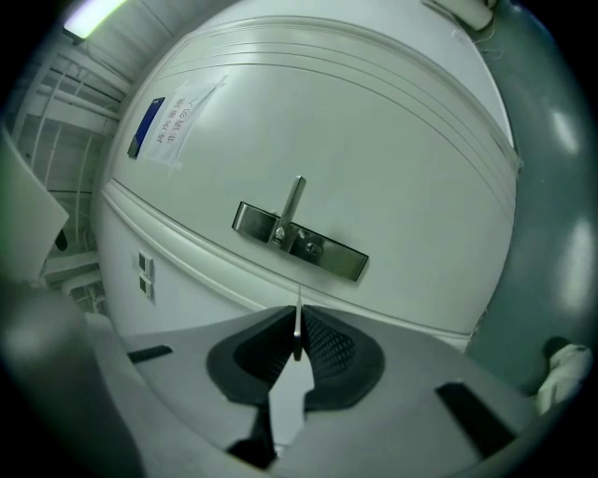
### What distance separates the lock plate at (299, 244) from the camera? Roughly is fine.
about 31 cm

### What distance separates the surface at (259, 120) from the camera? Roughly is fine.
about 29 cm

### What distance separates the surface at (257, 142) from the camera? Roughly is fine.
about 30 cm

